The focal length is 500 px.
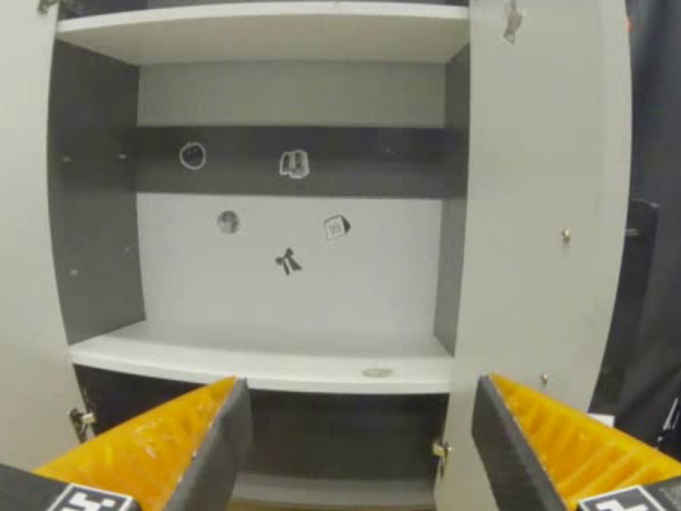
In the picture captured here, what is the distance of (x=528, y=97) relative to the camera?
257mm

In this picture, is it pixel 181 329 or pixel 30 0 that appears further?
pixel 181 329

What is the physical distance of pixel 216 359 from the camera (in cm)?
61.8

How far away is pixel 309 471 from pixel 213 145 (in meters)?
0.611

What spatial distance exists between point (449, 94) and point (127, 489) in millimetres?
667

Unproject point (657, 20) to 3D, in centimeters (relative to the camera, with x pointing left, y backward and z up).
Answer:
(-76.9, -84.2, 61.7)

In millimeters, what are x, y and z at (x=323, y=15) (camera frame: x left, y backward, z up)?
(19, -411, 260)

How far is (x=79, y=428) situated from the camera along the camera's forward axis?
1.809 feet

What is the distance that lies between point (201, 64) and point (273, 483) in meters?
0.766

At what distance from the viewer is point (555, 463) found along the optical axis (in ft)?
0.330

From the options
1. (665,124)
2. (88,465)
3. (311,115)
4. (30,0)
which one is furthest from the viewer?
(665,124)

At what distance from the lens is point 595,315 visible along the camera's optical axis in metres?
0.179

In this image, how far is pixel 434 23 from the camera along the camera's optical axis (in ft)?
1.395

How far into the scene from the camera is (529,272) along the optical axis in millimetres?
267

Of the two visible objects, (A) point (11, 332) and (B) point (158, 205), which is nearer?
(A) point (11, 332)

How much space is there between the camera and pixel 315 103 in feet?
2.344

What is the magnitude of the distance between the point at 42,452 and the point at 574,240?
60.5 cm

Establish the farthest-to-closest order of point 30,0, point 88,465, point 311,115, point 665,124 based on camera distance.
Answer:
point 665,124 → point 311,115 → point 30,0 → point 88,465

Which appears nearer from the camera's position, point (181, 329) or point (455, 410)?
point (455, 410)

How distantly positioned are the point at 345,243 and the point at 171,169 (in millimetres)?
323

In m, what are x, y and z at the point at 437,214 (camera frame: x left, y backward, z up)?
(-0.154, -0.748, 0.071)

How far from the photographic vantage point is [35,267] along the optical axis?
47.4cm

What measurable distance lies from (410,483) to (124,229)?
63.2cm
